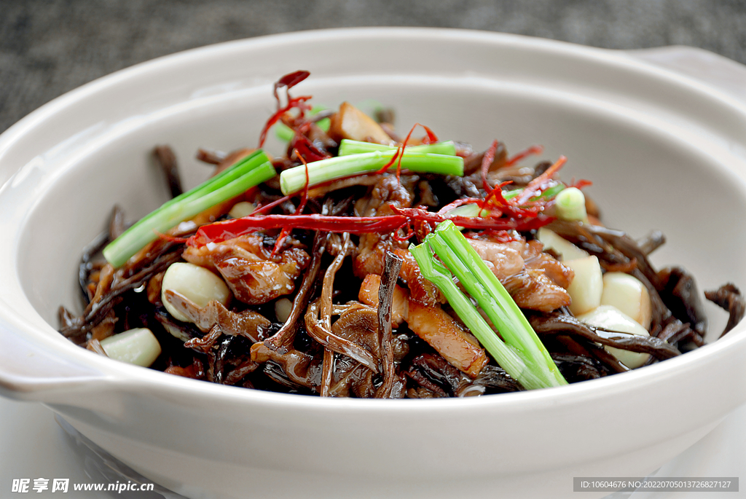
(1) What's nearer the camera in this picture, the shredded red pepper at (353,224) or pixel (717,224)? Return JSON.
Solution: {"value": "shredded red pepper at (353,224)"}
(2) What's nearer the camera in this picture, the dried mushroom stem at (328,309) or pixel (640,139)? Return JSON.
Solution: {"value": "dried mushroom stem at (328,309)"}
(3) What's nearer the camera in this picture, pixel (507,215) or pixel (504,92)? Return JSON.
Solution: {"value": "pixel (507,215)"}
